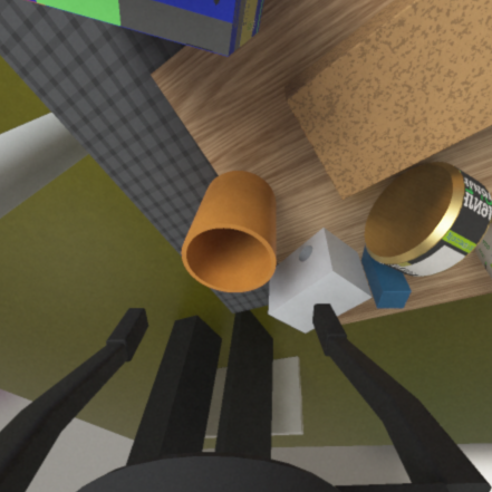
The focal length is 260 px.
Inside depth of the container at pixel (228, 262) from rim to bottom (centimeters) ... 7.9 cm
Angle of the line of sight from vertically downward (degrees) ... 41 deg
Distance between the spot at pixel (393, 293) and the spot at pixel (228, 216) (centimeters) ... 16.3 cm
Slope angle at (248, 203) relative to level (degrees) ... 89 deg
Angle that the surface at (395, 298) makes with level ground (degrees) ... 1 deg
